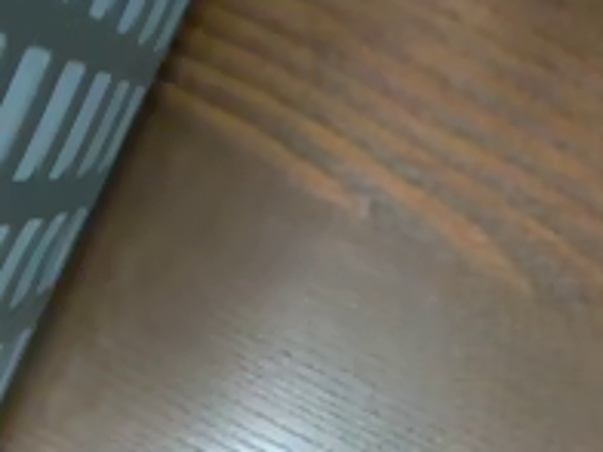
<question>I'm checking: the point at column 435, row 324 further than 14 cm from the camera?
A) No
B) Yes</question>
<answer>B)</answer>
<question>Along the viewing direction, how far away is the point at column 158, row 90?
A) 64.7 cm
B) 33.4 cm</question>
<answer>B)</answer>
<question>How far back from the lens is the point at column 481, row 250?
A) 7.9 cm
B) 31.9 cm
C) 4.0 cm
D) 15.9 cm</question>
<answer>B)</answer>
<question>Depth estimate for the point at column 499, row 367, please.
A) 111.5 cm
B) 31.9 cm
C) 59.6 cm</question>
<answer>B)</answer>
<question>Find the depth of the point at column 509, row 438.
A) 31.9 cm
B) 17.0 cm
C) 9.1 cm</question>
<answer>A)</answer>
